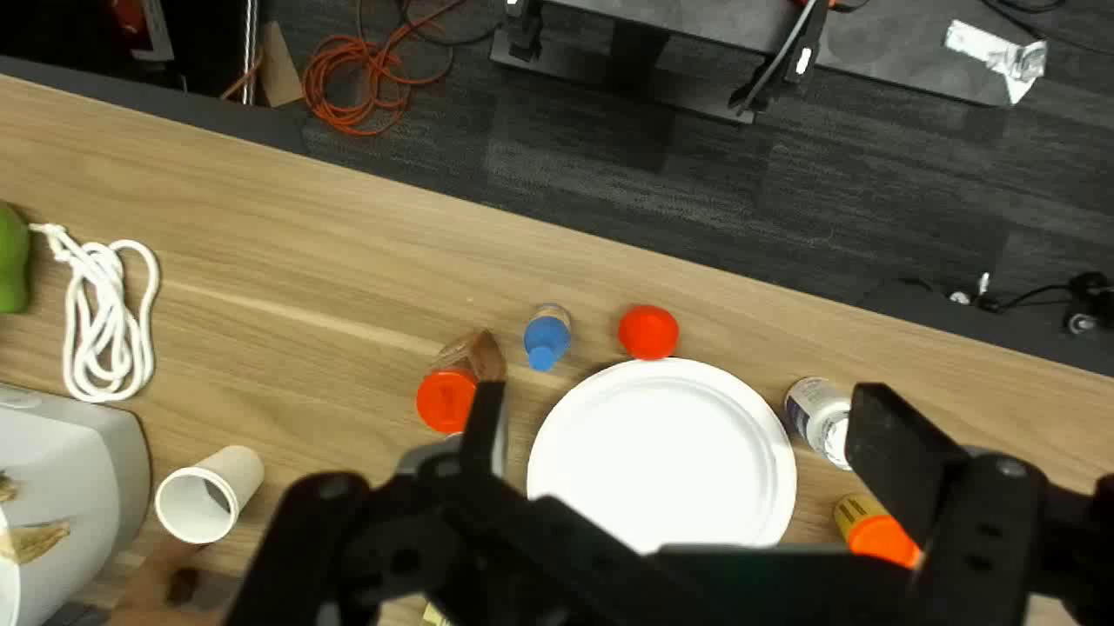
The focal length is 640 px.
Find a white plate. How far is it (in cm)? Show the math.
Location: (663, 453)
Opposite edges: (529, 462), (790, 448)
Span in pixels = √((790 - 529)² + (462 - 448)²) = 261 px
Physical span ≈ 21.2 cm
Depth = focal length × physical span / span in pixels = 640 × 21.2 / 261 = 52.0 cm
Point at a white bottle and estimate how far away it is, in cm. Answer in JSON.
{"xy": [818, 405], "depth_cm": 47.4}
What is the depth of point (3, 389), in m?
0.545
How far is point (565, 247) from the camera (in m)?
0.508
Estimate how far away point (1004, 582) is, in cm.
8.1
